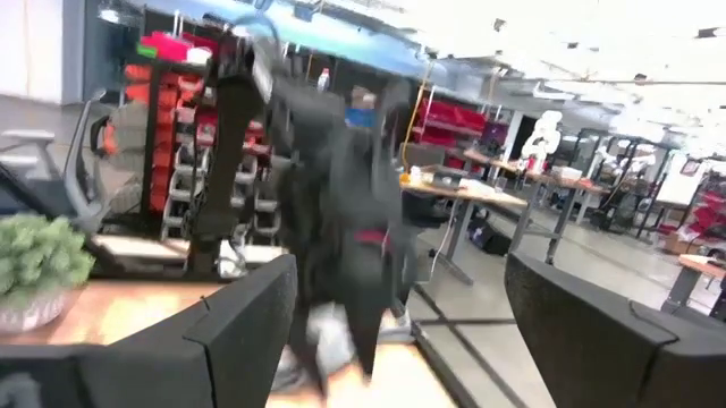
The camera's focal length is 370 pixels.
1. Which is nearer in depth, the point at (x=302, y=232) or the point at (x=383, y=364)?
the point at (x=302, y=232)
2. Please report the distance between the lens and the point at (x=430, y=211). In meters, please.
3.1 m
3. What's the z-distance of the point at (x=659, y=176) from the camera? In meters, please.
5.0 m
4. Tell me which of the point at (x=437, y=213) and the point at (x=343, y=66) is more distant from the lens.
the point at (x=343, y=66)
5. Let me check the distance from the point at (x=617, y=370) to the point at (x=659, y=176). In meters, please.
6.3 m
